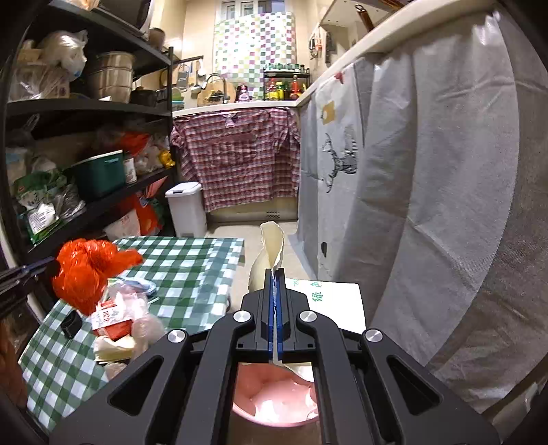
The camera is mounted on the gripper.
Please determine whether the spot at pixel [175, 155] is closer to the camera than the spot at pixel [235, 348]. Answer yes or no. no
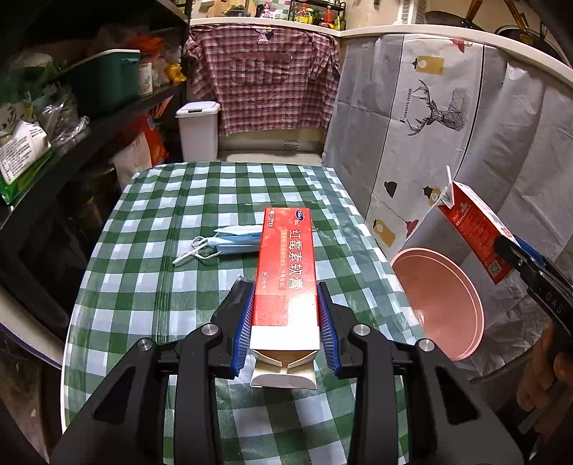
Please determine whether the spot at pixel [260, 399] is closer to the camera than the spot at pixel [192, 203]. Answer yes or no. yes
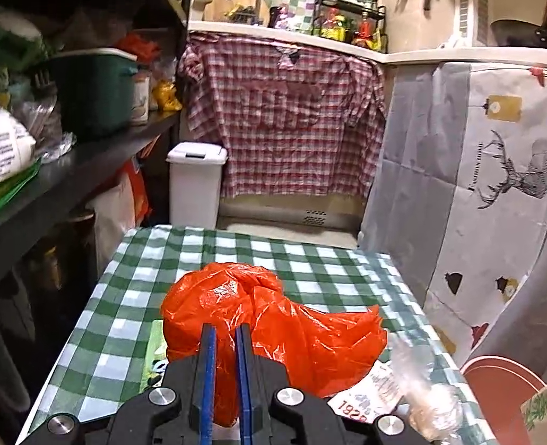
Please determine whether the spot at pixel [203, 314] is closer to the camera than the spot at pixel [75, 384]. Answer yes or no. yes
